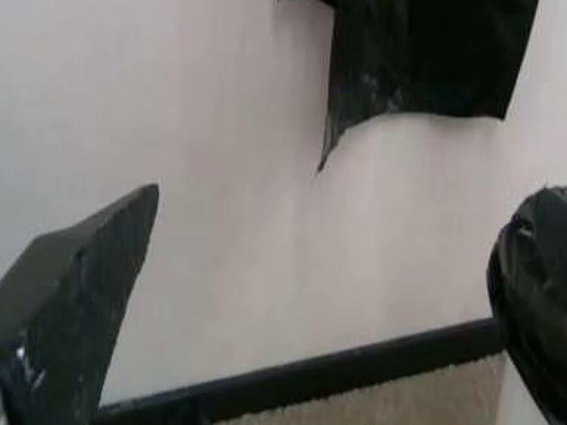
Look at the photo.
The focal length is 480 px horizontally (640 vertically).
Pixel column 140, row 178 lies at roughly 0.48 m from the camera.
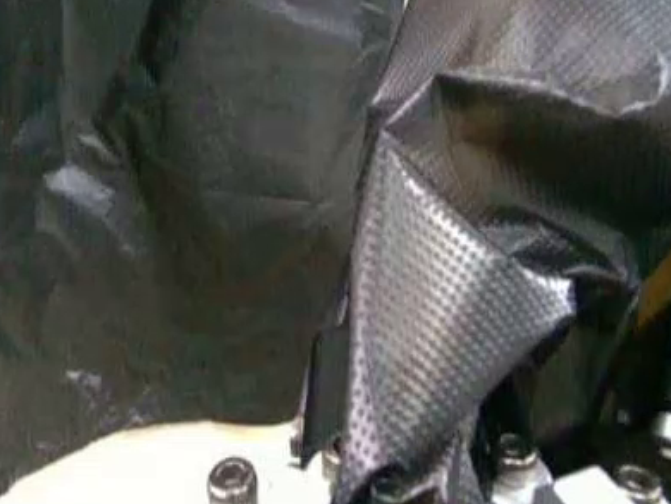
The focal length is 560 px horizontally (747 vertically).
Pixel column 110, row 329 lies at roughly 0.32 m from the camera.
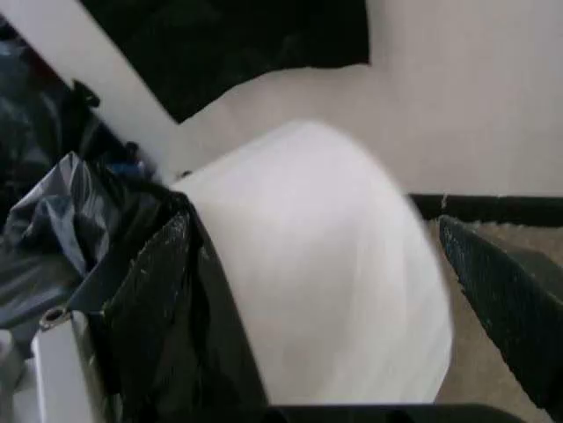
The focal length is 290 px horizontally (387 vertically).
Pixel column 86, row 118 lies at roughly 0.72 m from the camera.
